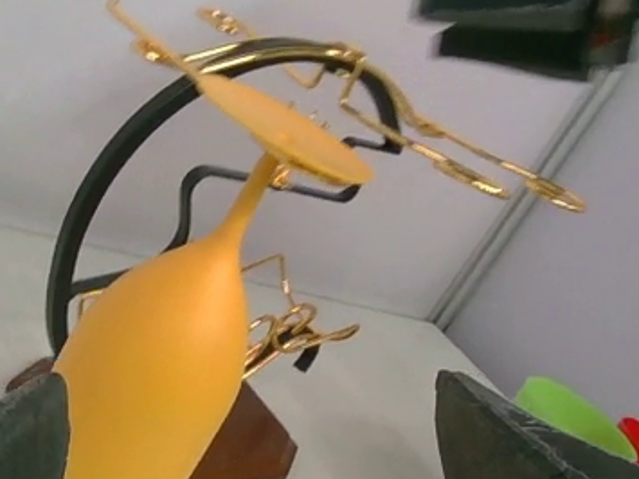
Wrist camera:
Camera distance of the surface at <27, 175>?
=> Estimated at 660 mm.
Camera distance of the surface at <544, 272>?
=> Estimated at 1009 mm.
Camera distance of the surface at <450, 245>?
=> Estimated at 1035 mm.
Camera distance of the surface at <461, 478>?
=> Estimated at 132 mm.
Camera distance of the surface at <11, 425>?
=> Estimated at 109 mm.
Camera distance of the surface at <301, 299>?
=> Estimated at 892 mm.
